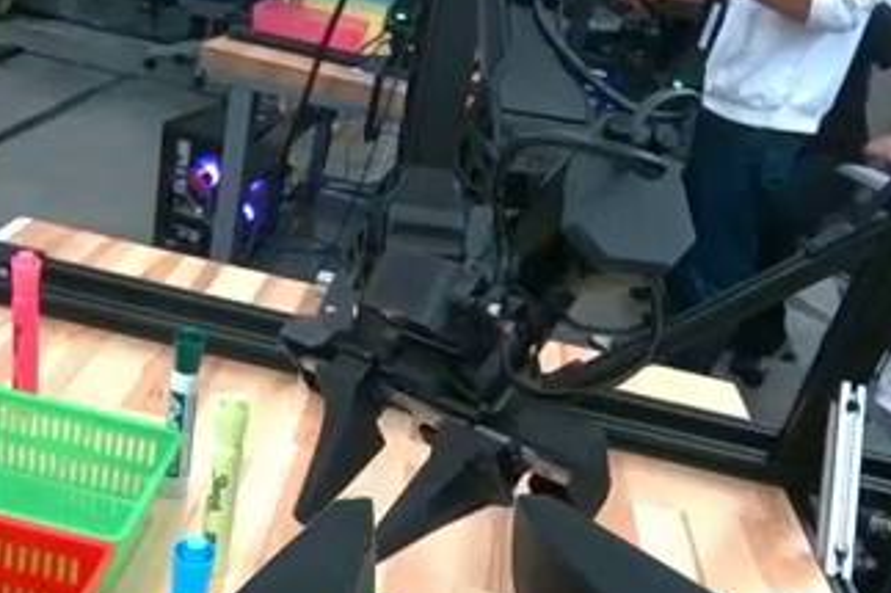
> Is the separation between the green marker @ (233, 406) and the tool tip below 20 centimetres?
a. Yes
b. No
b.
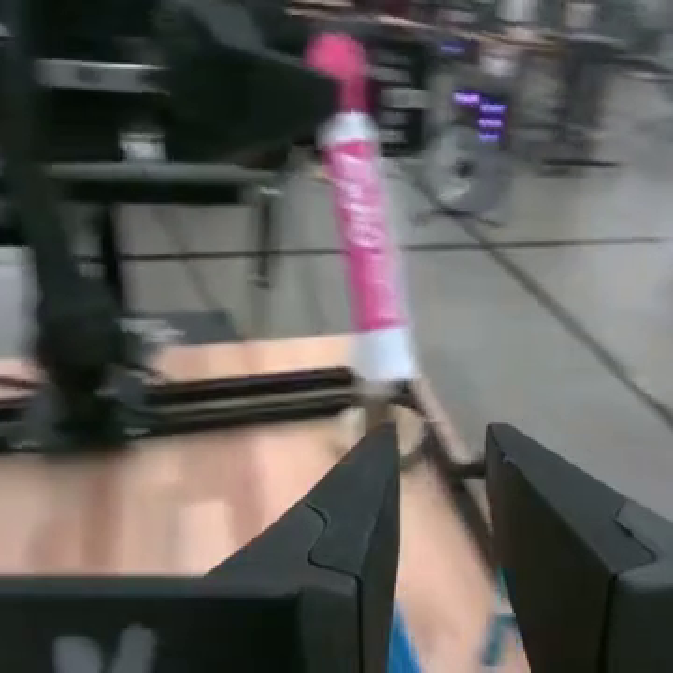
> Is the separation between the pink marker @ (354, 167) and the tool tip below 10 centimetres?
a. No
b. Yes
a.
